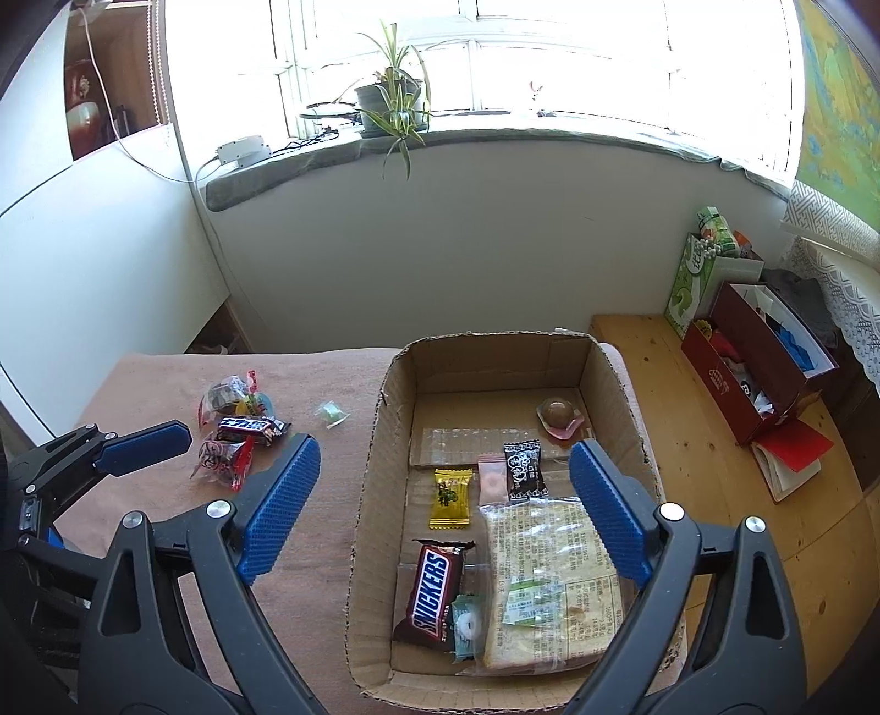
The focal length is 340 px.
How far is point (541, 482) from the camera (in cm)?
22.9
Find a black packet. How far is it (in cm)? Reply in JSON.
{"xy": [521, 467], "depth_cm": 23.6}
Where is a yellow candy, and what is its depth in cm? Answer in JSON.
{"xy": [450, 497], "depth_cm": 22.5}
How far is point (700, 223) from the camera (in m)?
0.567
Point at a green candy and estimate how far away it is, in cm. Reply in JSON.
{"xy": [333, 413], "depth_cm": 29.4}
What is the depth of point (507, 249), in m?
0.694
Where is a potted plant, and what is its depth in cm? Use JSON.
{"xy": [394, 104], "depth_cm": 41.8}
